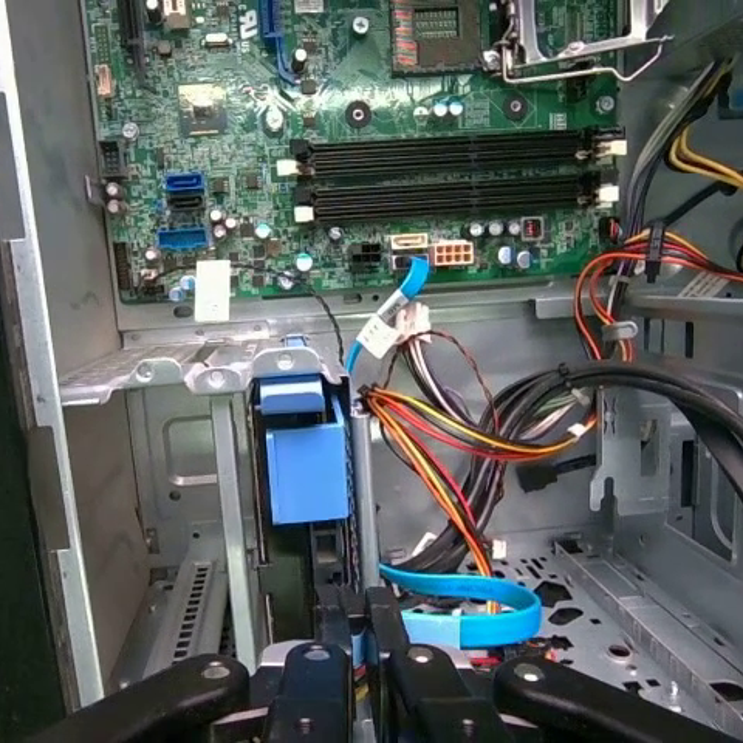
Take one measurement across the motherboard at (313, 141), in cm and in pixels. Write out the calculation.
True size ≈ 24.0 cm
Edges: (99, 152), (615, 127)
Size in pixels = sqrt((615 - 99)^2 + (152 - 127)^2) = 517 px
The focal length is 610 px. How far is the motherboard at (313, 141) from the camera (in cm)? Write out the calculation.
Distance from the camera = focal length * true size / size in pixels = 610 * 24.0 / 517 = 28.3 cm
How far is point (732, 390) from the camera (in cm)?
23.0
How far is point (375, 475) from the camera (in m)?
0.328
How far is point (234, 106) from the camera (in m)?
0.280
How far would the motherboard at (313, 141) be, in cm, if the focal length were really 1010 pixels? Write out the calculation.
Distance from the camera = focal length * true size / size in pixels = 1010 * 24.0 / 517 = 46.9 cm
